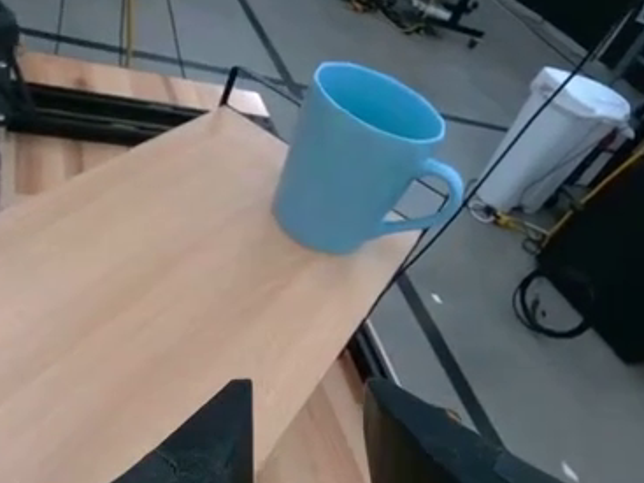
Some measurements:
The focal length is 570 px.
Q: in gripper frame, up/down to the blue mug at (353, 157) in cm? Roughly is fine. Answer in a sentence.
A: For the arm to point straight at the blue mug at (353, 157), its up/down shift in the gripper's own frame is 2 cm up.
